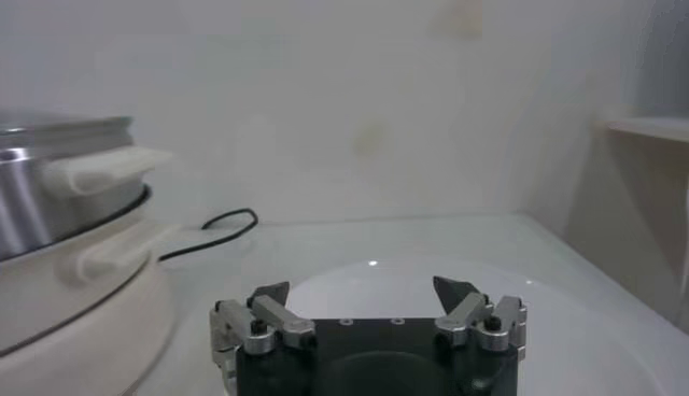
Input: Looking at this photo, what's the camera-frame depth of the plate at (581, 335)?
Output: approx. 30.5 cm
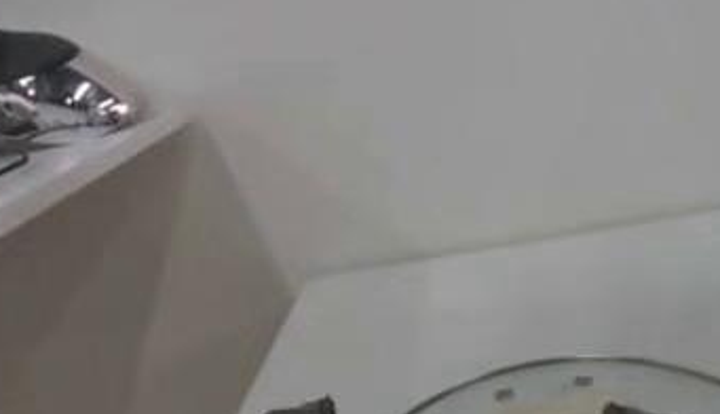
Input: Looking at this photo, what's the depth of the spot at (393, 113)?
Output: approx. 67.7 cm
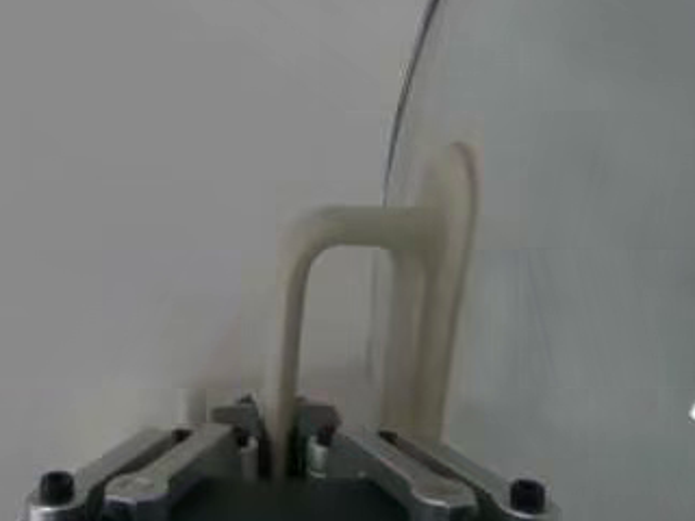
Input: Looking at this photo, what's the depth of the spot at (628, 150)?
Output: approx. 30.7 cm
